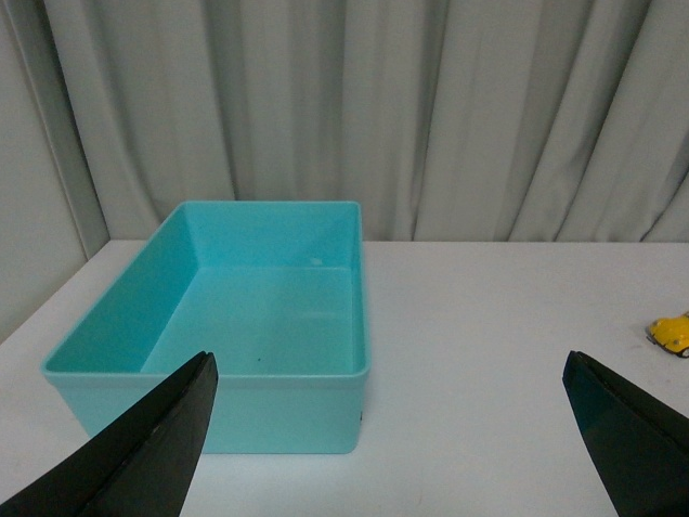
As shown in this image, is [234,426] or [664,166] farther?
[664,166]

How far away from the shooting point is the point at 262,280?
1.944 feet

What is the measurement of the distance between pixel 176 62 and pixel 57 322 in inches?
13.66

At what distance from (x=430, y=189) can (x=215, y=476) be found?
1.489 feet

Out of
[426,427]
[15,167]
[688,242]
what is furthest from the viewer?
[688,242]

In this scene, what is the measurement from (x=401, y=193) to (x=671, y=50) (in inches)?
14.53

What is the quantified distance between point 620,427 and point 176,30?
57.8 centimetres

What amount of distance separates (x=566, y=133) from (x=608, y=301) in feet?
0.760

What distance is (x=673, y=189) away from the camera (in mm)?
646

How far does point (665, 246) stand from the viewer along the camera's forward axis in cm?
71.7

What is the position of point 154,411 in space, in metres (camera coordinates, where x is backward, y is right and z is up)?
(-0.077, -0.034, -0.028)

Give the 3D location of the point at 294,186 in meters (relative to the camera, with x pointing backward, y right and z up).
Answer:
(-0.624, -0.073, 0.103)

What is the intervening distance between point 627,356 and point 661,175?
0.945ft

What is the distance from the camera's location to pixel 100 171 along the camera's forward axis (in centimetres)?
60.5

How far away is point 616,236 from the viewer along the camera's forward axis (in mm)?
657

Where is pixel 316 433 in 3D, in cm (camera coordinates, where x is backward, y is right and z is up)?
(-34.6, -2.2, -14.1)

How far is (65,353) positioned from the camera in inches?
13.19

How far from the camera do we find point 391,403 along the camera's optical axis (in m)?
0.413

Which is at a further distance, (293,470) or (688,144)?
(688,144)

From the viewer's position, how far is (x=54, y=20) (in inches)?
20.05

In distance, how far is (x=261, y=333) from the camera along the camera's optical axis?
48.9 centimetres

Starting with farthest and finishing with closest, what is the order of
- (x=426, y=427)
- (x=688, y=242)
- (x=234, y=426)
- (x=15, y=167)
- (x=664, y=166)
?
(x=688, y=242) > (x=664, y=166) > (x=15, y=167) > (x=426, y=427) > (x=234, y=426)

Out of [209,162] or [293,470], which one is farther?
[209,162]
